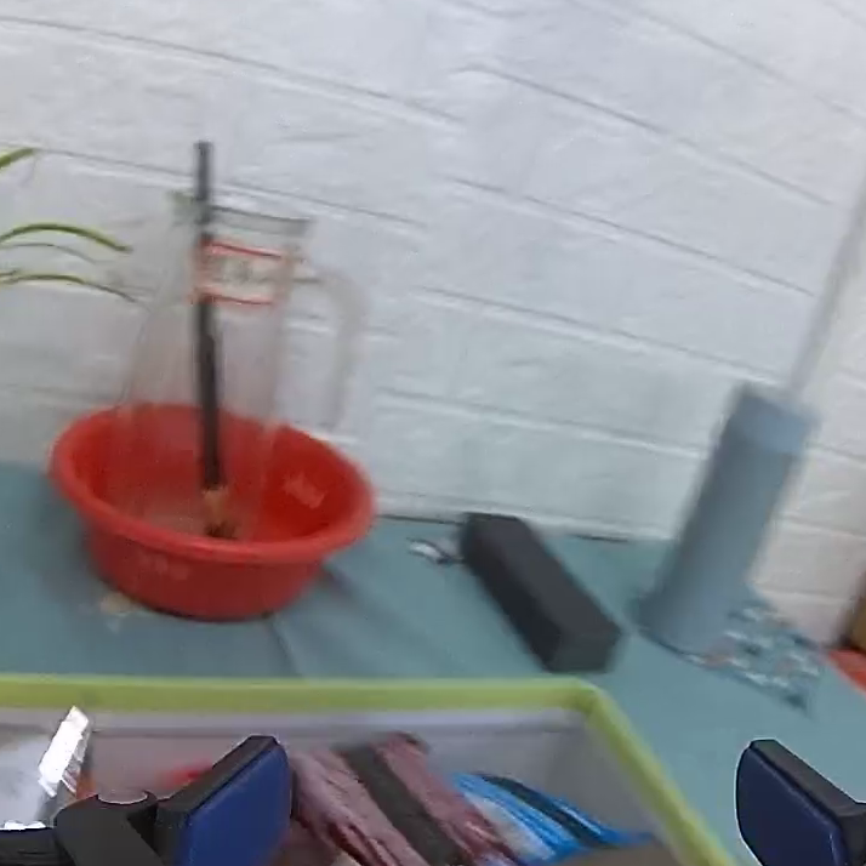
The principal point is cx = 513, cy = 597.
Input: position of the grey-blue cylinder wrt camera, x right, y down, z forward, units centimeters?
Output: (14.9, -5.9, 56.4)
